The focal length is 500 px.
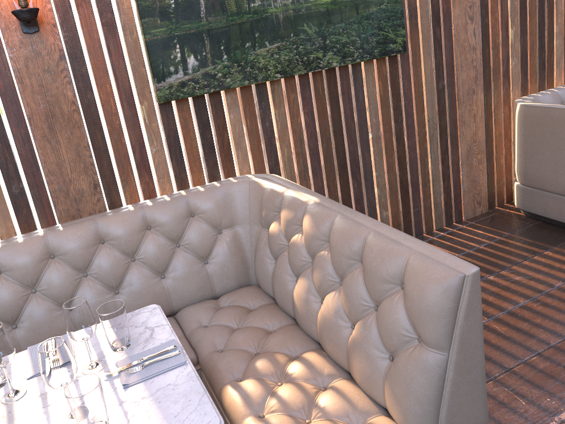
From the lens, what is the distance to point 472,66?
11.7 ft

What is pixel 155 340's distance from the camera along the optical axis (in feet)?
5.87

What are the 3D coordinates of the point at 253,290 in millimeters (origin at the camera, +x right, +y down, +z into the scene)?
(-154, 420, 2761)

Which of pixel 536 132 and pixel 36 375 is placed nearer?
pixel 36 375

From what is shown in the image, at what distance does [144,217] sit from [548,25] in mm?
3336

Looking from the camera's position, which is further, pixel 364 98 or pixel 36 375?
pixel 364 98

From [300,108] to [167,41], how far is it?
928 mm

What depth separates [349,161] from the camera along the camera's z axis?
3335 mm

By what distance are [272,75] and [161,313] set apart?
1.54 meters

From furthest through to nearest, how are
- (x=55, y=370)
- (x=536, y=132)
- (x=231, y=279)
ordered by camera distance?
(x=536, y=132)
(x=231, y=279)
(x=55, y=370)

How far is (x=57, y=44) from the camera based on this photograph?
241 cm

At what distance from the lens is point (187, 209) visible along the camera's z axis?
2.72 meters

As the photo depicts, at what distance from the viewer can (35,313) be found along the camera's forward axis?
2.43 metres

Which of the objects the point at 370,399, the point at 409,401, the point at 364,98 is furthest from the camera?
the point at 364,98

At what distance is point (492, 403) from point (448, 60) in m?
2.27

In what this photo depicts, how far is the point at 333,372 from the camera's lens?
2075mm

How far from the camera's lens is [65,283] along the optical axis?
8.11 ft

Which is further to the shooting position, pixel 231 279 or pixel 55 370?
pixel 231 279

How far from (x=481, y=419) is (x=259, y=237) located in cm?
139

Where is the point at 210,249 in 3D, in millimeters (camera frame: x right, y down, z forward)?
(-392, 202, 2752)

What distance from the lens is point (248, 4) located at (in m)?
2.70

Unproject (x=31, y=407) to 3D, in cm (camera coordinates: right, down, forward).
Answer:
(-75, 58, 155)

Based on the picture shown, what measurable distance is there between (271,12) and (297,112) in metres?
0.61
